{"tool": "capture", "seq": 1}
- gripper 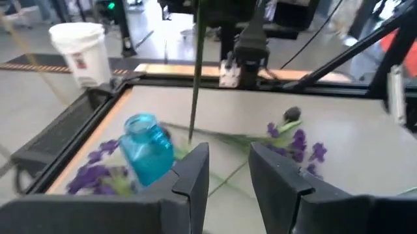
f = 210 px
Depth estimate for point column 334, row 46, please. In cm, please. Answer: Around 341.0 cm.
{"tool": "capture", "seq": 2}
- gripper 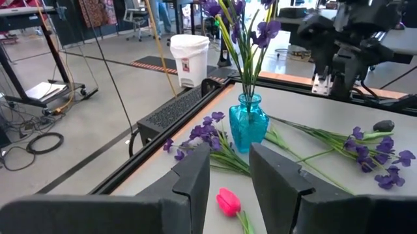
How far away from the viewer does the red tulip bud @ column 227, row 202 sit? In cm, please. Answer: The red tulip bud @ column 227, row 202 sits about 33.6 cm away.
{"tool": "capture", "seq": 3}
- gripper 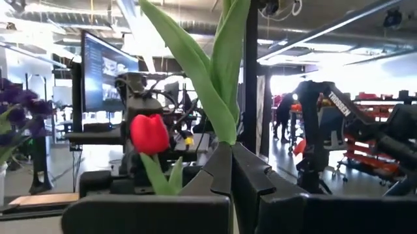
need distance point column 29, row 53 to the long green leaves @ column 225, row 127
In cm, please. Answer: Around 597.7 cm.
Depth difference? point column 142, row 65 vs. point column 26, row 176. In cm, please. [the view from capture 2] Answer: Point column 142, row 65 is farther by 190.9 cm.
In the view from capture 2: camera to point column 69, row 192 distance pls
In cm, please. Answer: Depth: 142.5 cm.
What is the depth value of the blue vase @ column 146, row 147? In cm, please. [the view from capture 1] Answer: 30.4 cm.
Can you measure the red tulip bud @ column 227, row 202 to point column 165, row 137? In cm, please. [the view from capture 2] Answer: 23.3 cm or so.
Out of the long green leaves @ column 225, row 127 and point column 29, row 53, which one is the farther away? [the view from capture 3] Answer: Point column 29, row 53 is further away.
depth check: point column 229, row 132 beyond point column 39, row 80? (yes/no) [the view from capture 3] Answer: no
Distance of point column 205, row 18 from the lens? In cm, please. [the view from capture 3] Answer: Roughly 387.6 cm.
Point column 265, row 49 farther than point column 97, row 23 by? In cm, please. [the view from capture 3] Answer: 104.7 cm behind.
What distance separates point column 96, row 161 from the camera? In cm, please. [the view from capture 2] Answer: Somewhere near 167.3 cm.
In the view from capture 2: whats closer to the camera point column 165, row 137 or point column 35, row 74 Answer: Looks like point column 165, row 137.
